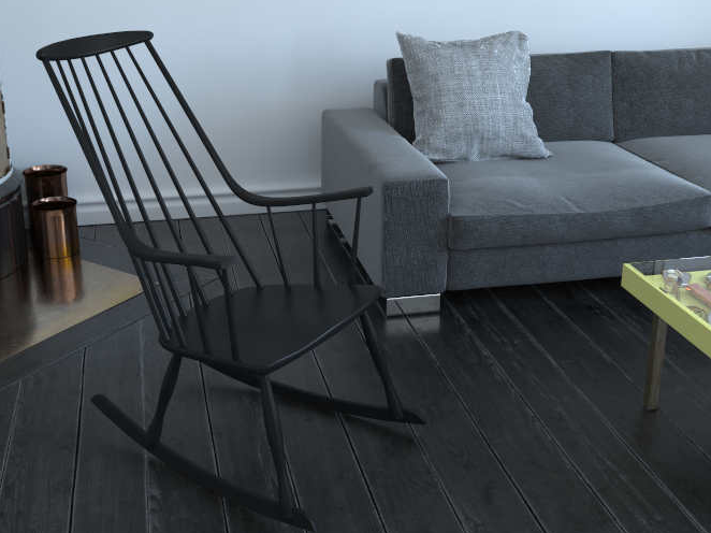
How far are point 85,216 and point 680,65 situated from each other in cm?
257

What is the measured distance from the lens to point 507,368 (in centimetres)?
287

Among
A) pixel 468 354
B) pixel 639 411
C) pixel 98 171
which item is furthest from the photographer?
pixel 468 354

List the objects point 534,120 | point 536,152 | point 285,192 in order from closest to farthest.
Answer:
point 536,152 < point 534,120 < point 285,192

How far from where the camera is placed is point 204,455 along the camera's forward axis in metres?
2.44

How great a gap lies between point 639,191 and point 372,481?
153cm

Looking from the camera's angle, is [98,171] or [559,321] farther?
[559,321]

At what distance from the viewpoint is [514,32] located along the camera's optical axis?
3.64m

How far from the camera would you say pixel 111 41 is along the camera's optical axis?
95.6 inches

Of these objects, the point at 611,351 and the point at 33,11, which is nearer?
the point at 611,351

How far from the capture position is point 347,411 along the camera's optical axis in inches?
103

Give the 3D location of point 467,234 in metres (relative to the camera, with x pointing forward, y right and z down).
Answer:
(3.08, 0.36, -0.10)

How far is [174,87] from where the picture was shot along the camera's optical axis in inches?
98.4

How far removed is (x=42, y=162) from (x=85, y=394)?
149cm

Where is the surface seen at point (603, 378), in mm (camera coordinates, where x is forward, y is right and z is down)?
(2819, 722, 324)

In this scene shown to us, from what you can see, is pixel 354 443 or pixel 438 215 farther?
pixel 438 215

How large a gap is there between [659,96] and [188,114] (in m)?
2.23

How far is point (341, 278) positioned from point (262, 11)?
1191mm

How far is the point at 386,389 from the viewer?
251 centimetres

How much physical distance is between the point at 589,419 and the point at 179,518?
112 centimetres

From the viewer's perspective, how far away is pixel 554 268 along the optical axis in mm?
3239

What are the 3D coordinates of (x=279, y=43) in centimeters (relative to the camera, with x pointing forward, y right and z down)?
(388, -32, -93)

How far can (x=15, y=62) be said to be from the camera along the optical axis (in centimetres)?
367
